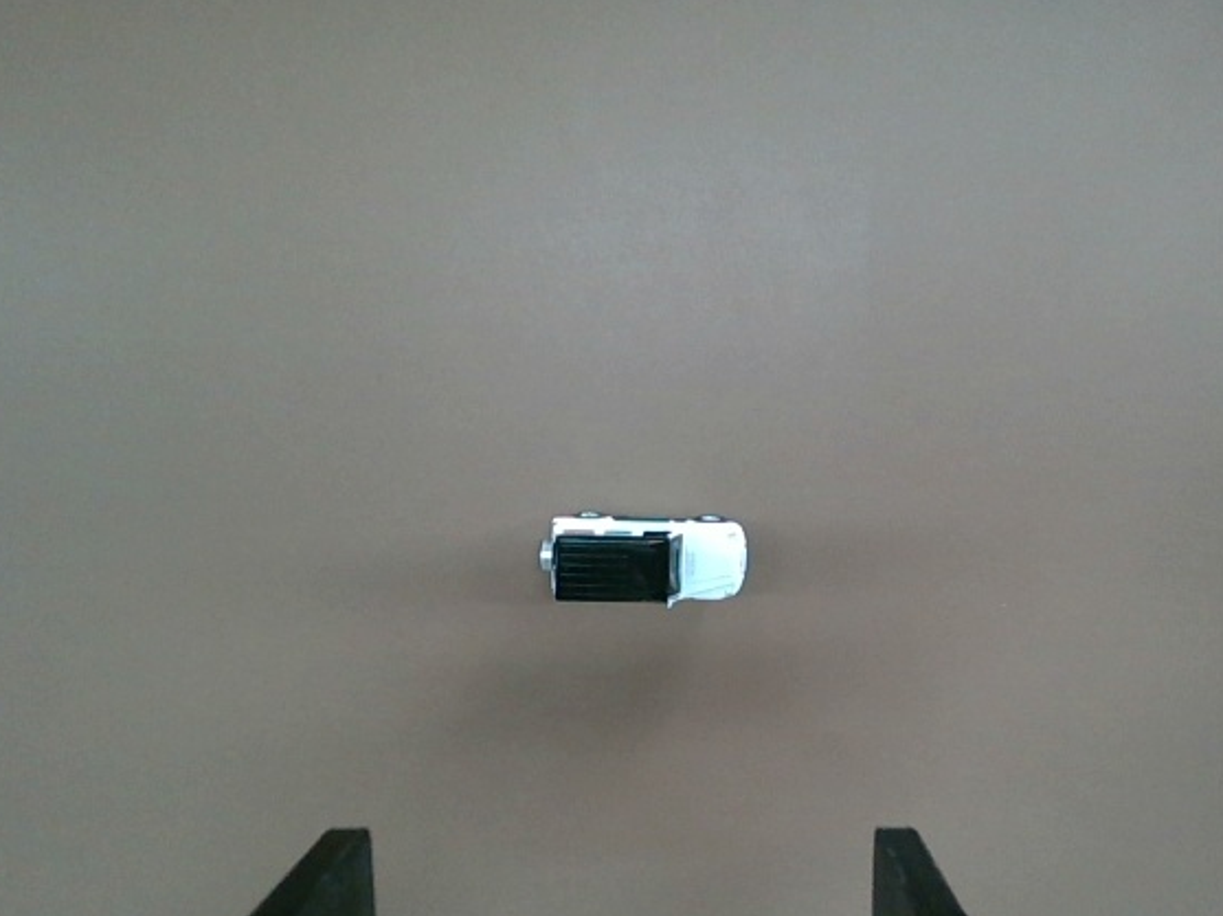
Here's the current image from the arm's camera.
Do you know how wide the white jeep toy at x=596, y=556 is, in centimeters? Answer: around 5.2 centimeters
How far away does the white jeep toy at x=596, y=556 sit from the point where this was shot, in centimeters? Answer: around 52.4 centimeters
